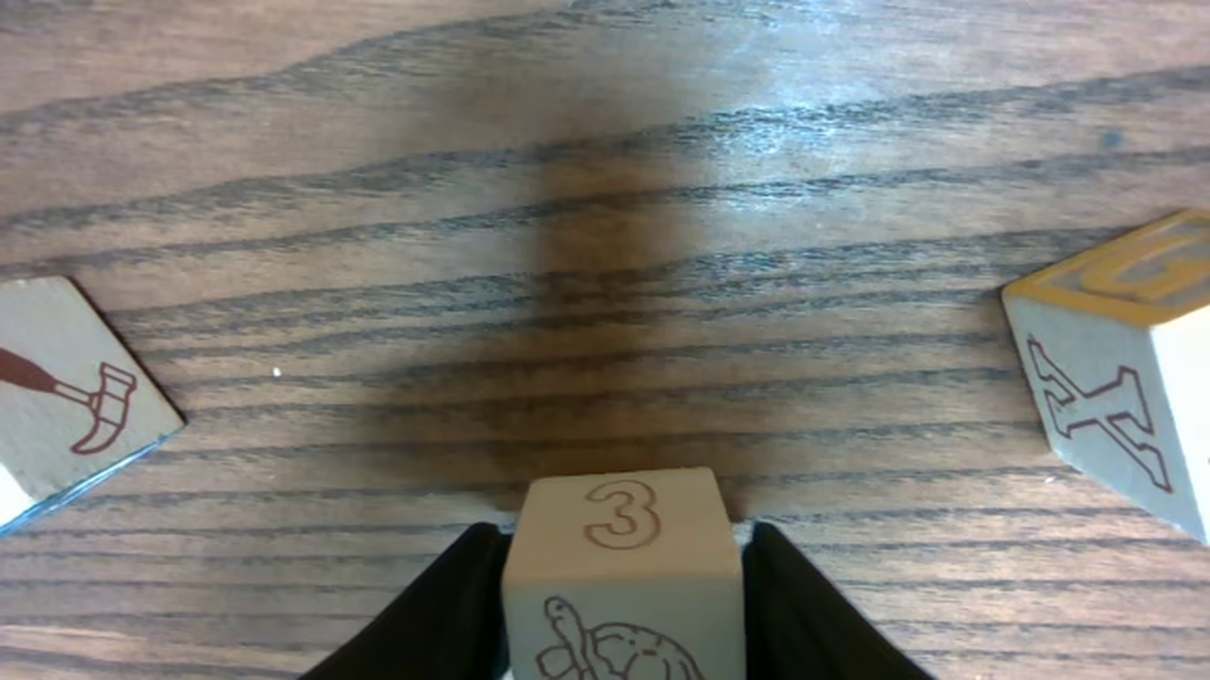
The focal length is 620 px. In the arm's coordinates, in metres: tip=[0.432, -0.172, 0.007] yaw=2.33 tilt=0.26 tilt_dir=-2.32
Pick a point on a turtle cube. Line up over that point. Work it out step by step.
Turtle cube: at (624, 575)
Where the gripper would land: (601, 558)
Error right in the picture ~ 0.003 m
Error up in the picture ~ 0.009 m (as if seen from straight overhead; perspective puts the point's pixel below the landing spot)
Picture right, in the arm's axes = (cos(yaw), sin(yaw)) = (cos(2.33), sin(2.33)) = (-0.688, 0.725)
Picture up, in the arm's axes = (-sin(yaw), cos(yaw)) = (-0.725, -0.688)
Move = error right * picture right + error up * picture up = 0.003 * (-0.688, 0.725) + 0.009 * (-0.725, -0.688) = (-0.009, -0.004) m
New position = tip + move = (0.432, -0.172) + (-0.009, -0.004) = (0.423, -0.176) m
Distance to move = sqrt((-0.009)**2 + (-0.004)**2) = 0.010 m
Lined up to begin with (within 0.02 m)? 0.010 < 0.02, so yes
